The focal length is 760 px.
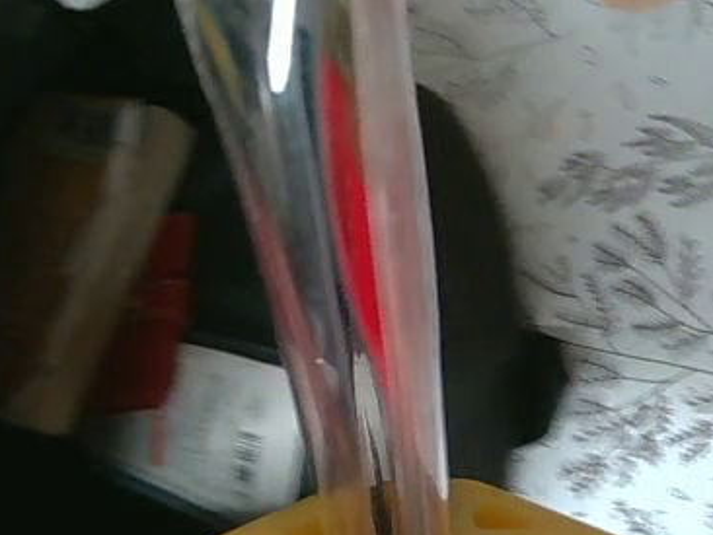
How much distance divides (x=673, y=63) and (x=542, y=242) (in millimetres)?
83

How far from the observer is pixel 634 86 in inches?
11.18

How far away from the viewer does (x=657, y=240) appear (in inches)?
10.64

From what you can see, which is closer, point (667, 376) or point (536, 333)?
point (667, 376)

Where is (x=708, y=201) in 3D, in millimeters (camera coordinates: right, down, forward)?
(124, -23, 261)

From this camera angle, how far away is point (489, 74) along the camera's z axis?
327mm

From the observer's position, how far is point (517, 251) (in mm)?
306

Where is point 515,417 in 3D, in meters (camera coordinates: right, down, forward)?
(0.059, 0.055, 0.280)

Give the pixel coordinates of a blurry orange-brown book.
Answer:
(86,253)

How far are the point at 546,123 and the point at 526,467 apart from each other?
137mm

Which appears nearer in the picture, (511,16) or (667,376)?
(667,376)

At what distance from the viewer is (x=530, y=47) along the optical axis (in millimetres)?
315

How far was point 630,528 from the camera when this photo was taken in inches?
10.32

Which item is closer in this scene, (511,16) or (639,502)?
(639,502)

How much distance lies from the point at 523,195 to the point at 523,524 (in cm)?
24.2

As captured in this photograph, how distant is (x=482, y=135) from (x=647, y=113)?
0.072m

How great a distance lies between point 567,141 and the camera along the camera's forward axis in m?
0.299

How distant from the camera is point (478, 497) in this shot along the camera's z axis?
8.5 centimetres
